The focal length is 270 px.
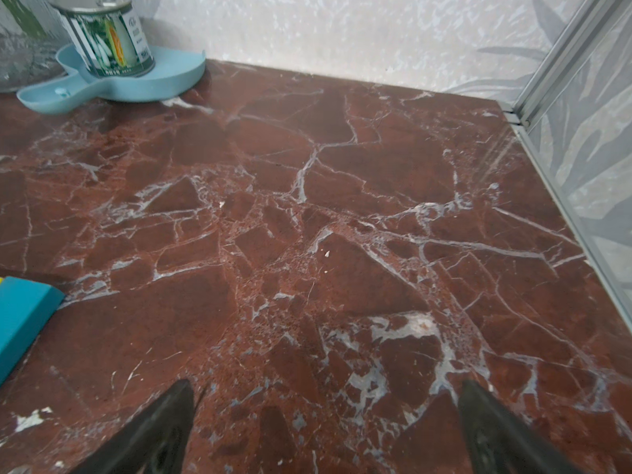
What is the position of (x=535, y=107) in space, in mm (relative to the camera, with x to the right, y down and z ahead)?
(341, -188, 406)

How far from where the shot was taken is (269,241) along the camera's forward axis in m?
0.224

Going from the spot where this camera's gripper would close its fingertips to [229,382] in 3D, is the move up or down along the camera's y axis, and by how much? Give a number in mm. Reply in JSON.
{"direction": "down", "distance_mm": 33}

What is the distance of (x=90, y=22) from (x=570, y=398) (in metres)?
0.517

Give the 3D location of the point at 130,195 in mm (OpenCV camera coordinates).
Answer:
(-160, -33, 236)

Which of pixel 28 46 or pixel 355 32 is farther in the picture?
pixel 355 32

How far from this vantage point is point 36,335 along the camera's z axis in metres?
0.169

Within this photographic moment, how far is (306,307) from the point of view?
19.6 centimetres

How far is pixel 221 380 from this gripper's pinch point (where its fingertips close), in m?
0.099

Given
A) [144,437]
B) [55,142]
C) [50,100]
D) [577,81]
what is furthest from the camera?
[577,81]

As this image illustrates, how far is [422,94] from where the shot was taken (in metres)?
0.379

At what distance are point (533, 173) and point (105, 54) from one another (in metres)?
0.501

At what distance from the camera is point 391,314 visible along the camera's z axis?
199 millimetres

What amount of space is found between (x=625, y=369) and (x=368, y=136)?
29.2 centimetres

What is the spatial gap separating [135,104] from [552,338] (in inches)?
17.72

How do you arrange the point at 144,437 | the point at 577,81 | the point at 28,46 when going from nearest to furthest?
the point at 144,437 < the point at 28,46 < the point at 577,81

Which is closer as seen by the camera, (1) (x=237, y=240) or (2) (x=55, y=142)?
(1) (x=237, y=240)

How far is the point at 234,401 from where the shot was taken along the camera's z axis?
161mm

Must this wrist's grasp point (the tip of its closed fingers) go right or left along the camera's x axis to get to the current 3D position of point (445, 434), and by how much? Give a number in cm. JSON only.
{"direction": "right", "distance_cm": 7.6}

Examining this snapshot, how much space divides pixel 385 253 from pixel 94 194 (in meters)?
0.253

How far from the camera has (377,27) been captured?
14.53 inches

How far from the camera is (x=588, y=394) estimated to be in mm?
181

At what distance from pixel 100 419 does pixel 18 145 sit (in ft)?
0.836

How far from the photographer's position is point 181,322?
7.19 inches

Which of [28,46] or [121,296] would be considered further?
[28,46]

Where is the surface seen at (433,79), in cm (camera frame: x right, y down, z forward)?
(18.5, -23.0, 41.4)

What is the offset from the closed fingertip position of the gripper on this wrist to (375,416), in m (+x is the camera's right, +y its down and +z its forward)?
(0.033, 0.052, 0.068)
